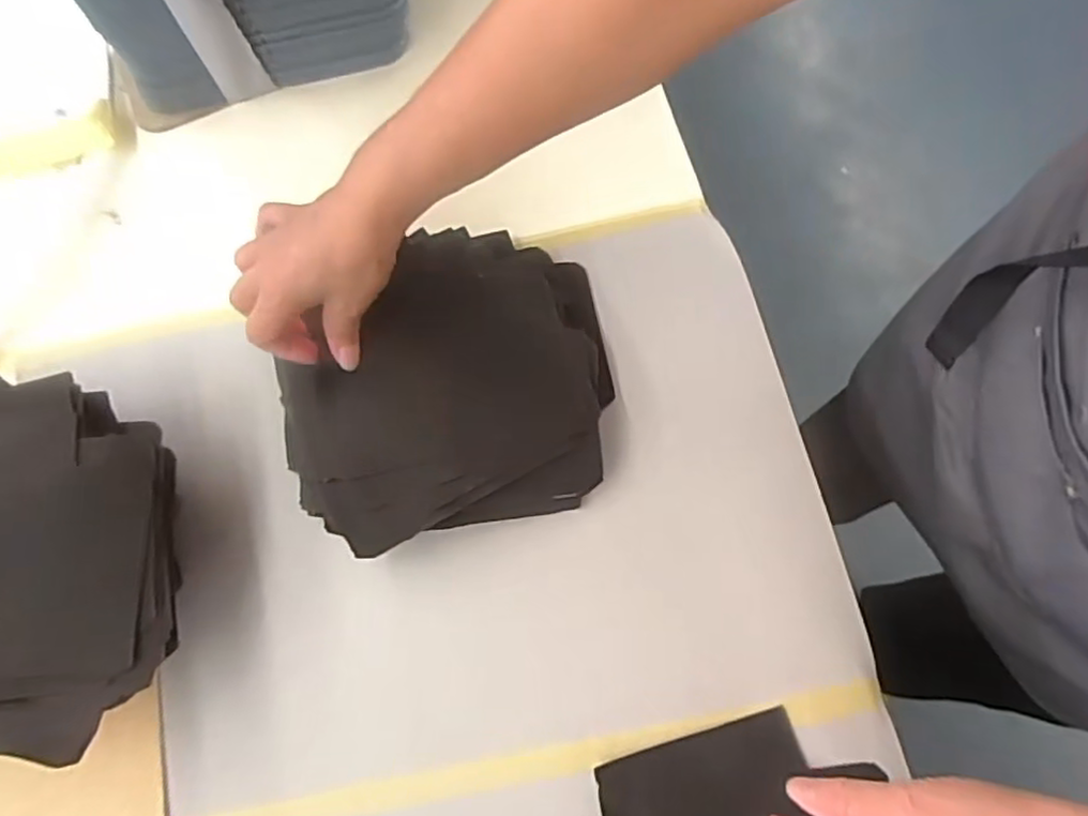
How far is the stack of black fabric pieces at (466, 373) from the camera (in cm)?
48.0
